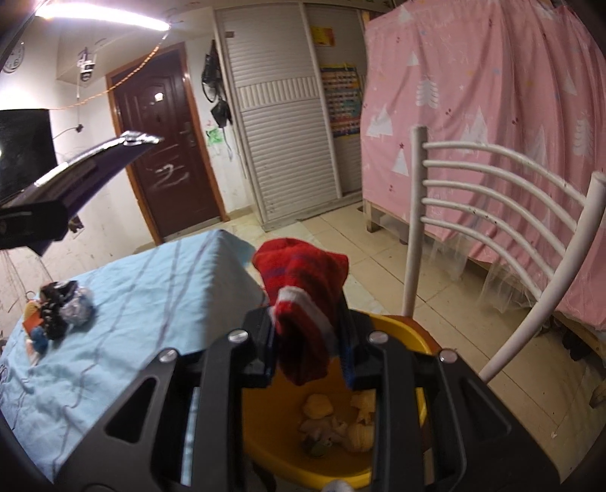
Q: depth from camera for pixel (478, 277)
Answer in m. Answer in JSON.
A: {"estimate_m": 1.059}
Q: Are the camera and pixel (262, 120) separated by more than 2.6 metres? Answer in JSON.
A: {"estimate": false}
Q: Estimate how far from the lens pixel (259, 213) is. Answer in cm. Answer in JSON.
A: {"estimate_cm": 195.7}
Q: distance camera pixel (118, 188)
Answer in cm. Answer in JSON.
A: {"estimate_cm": 180.6}
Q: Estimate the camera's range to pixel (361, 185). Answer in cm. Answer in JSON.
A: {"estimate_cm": 223.7}
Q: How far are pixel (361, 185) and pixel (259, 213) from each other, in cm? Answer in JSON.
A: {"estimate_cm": 103.8}
